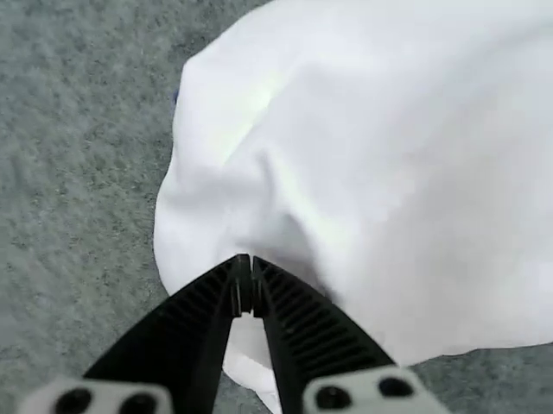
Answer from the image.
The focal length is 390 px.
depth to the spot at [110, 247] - 7.7 inches
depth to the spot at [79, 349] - 8.2 inches
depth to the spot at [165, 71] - 6.9 inches
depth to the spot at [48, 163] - 7.3 inches
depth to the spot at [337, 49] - 5.9 inches
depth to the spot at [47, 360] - 8.3 inches
